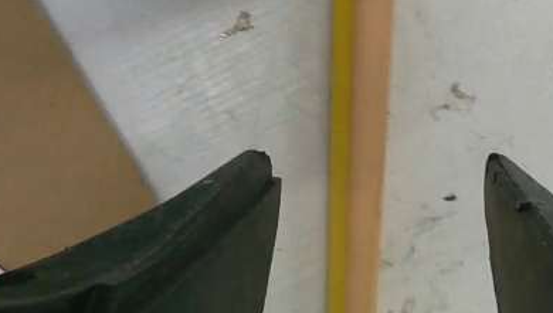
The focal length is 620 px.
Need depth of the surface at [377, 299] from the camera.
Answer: 11.4 in.
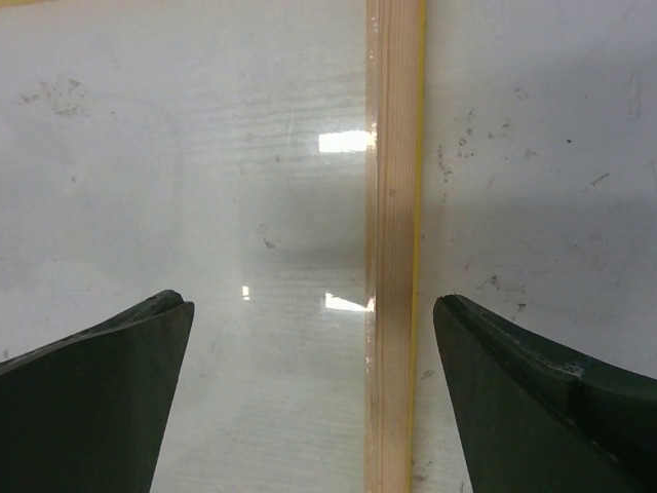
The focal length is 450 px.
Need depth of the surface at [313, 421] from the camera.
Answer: 8.2 in.
